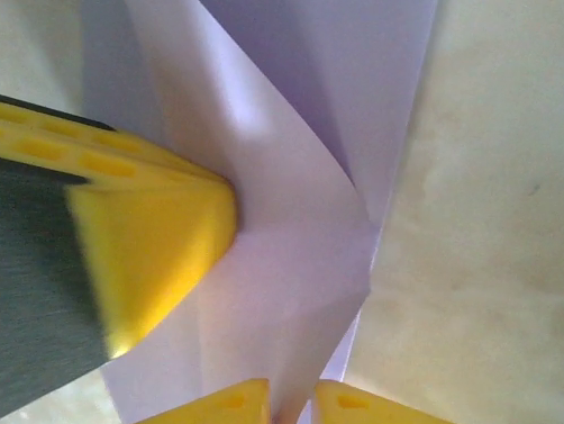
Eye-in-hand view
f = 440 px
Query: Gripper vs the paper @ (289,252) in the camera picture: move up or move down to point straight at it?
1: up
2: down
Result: 1
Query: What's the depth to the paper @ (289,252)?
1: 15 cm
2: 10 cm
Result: 2
